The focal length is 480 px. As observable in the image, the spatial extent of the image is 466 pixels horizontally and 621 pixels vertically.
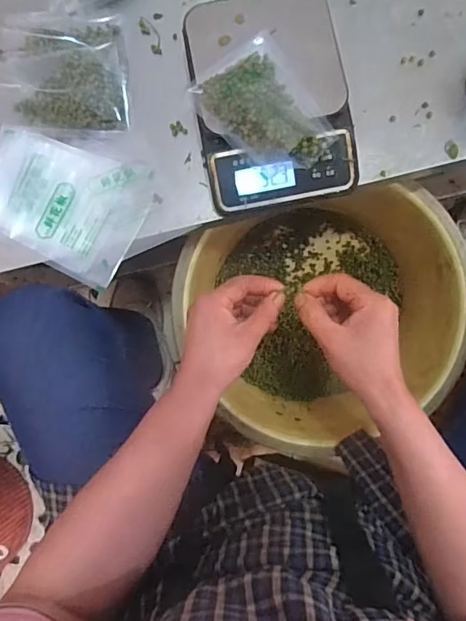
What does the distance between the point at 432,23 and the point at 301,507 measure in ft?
1.773

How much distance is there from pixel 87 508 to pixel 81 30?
48.9 centimetres

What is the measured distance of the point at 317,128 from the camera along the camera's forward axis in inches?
17.59

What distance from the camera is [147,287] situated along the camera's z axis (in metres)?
0.919

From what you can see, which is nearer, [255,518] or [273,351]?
[255,518]

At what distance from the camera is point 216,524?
1.539 feet

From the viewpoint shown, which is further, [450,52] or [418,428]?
[450,52]

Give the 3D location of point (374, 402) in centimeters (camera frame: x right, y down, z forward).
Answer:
(12.0, 7.8, 40.7)

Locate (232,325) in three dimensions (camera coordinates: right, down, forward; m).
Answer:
(0.000, 0.013, 0.420)

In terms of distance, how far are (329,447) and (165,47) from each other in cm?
51.6

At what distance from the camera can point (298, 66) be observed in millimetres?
470

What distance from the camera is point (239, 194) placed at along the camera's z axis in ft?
1.628

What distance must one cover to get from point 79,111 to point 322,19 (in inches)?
10.69

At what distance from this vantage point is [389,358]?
0.408m

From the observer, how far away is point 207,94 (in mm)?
468

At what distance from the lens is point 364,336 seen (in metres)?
0.410

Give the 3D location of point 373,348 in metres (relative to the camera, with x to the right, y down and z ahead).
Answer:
(0.120, 0.032, 0.409)

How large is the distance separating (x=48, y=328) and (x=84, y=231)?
0.375 feet

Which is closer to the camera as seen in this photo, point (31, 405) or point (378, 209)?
point (31, 405)

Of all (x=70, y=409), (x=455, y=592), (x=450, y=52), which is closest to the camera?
(x=455, y=592)

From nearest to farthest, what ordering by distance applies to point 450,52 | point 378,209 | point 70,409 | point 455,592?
1. point 455,592
2. point 70,409
3. point 450,52
4. point 378,209

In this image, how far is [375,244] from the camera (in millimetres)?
731

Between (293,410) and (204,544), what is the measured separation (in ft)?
0.900
